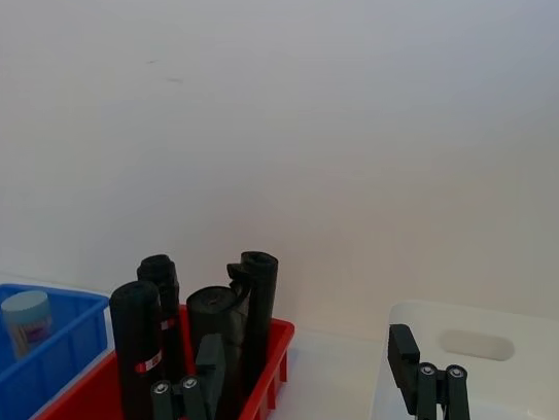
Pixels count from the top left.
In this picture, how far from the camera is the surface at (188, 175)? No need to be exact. 59 cm
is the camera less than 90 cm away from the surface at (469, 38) yes
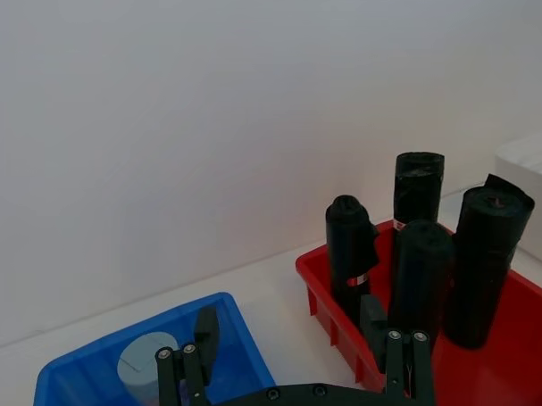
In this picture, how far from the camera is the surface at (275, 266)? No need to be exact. 49 cm
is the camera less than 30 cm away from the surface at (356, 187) no
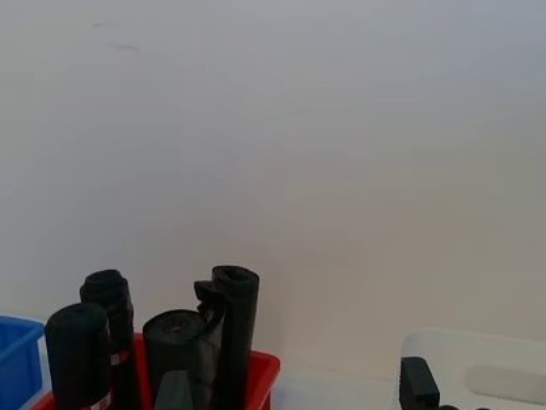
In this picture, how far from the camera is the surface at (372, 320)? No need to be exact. 55 cm
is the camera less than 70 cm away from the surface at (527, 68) yes
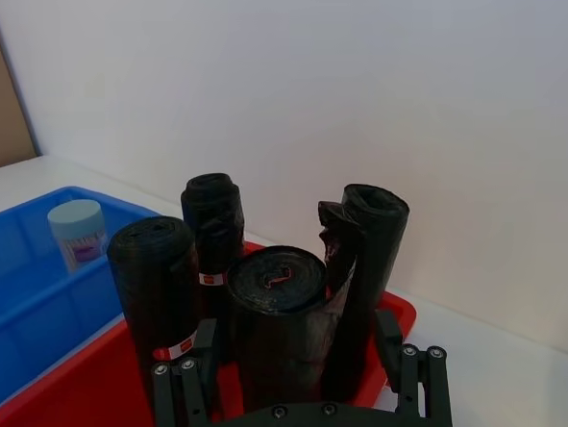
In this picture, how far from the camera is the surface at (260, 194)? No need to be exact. 47 cm
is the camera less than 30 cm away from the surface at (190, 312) yes
